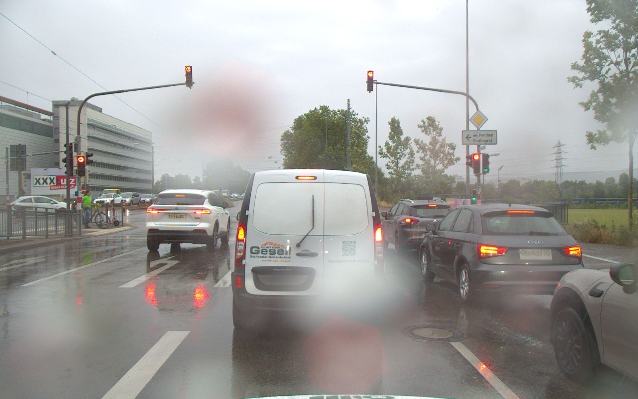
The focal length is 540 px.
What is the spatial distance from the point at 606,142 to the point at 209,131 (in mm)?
12756

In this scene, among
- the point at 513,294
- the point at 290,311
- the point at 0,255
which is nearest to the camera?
the point at 290,311

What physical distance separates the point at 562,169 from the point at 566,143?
1.00 m

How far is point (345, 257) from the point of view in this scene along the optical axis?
19.0 ft

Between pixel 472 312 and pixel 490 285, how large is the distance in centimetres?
43

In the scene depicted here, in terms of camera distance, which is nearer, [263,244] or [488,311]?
[263,244]

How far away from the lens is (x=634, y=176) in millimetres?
16651

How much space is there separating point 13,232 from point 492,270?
13.8 metres

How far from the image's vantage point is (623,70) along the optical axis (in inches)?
684

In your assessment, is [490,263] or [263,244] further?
[490,263]

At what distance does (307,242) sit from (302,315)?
28.8 inches

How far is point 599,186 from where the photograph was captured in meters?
21.8

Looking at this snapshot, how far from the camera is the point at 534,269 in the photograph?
7.26m

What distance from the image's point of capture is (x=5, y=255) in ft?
44.5

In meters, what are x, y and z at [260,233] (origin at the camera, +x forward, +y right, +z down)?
(5.76, -0.69, 0.38)

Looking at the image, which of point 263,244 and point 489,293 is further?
point 489,293

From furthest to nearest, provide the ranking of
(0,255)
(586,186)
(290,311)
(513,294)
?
(586,186) → (0,255) → (513,294) → (290,311)

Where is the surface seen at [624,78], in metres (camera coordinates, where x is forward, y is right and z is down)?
(17.00, 9.51, -3.54)

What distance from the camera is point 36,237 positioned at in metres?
18.5

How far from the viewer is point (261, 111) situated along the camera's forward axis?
5.68 metres

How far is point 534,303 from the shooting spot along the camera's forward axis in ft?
23.4

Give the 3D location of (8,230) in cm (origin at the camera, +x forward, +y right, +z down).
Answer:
(1516, -892, 93)

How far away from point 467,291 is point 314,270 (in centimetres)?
300
